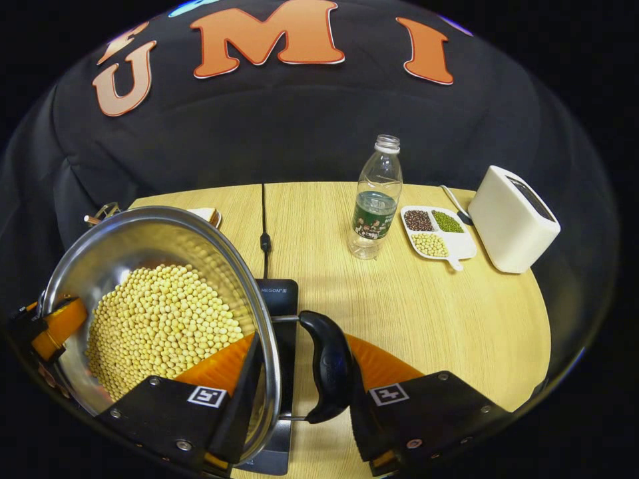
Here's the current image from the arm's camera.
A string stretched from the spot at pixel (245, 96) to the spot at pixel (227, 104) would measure 5 cm.
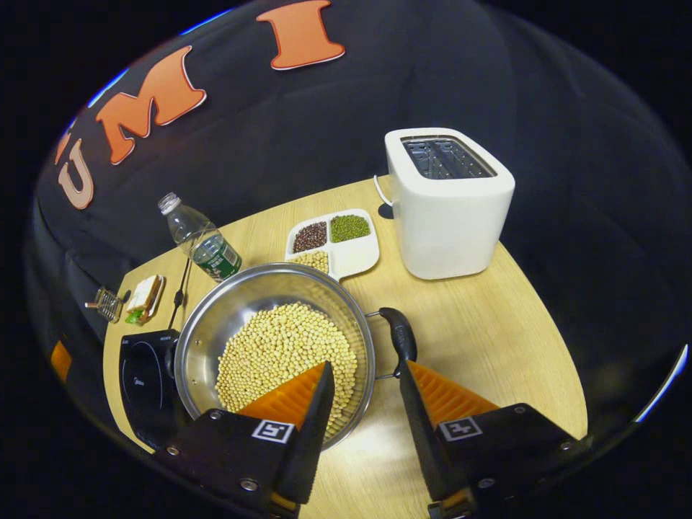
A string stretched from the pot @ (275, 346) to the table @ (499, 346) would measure 28 cm.
